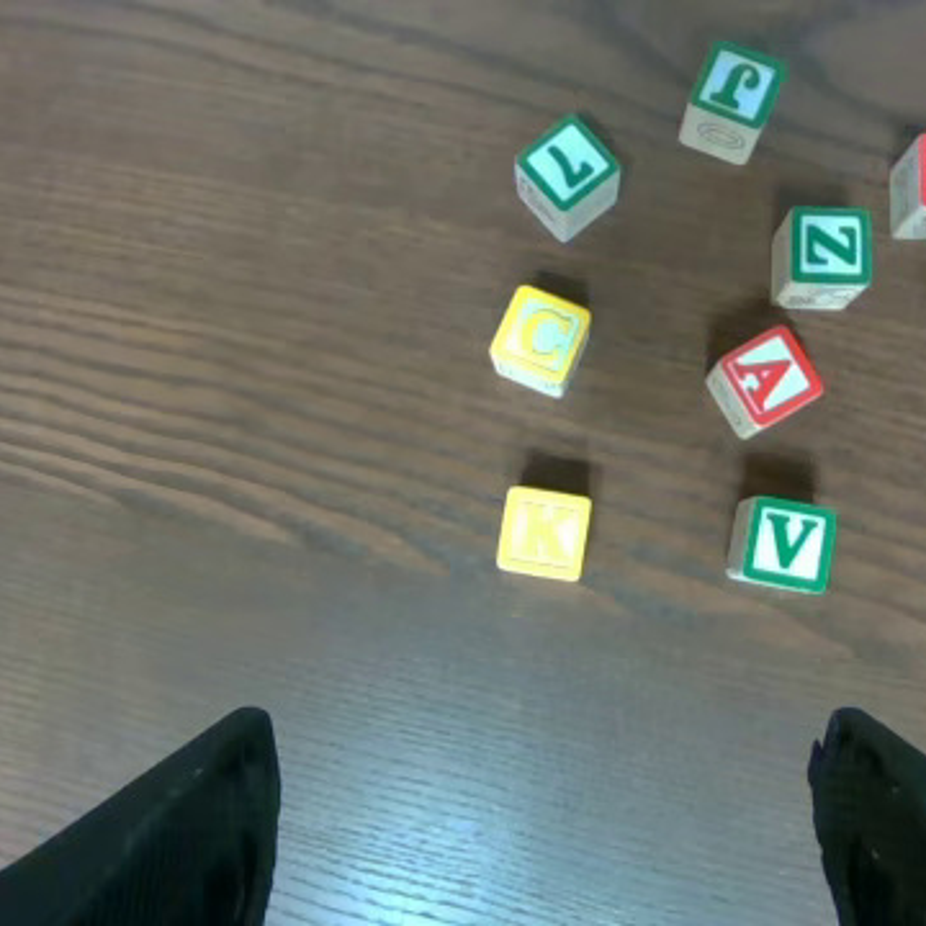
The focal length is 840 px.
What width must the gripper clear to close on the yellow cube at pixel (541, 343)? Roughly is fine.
~31 mm
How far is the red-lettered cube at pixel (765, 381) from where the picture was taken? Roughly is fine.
~304 mm
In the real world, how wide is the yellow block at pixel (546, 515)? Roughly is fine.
~30 mm
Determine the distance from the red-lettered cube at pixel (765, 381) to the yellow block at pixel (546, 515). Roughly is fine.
~93 mm
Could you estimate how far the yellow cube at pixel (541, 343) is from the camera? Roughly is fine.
~308 mm
